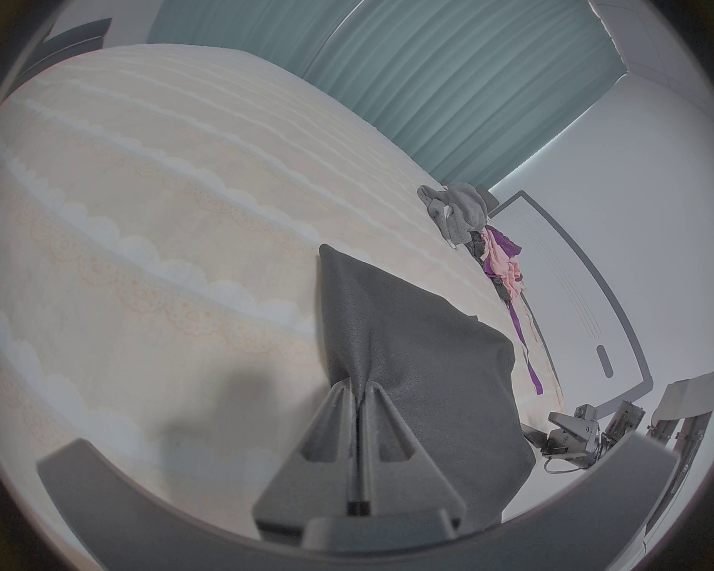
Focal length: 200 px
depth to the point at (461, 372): 17 cm
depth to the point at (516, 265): 55 cm
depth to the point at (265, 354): 9 cm
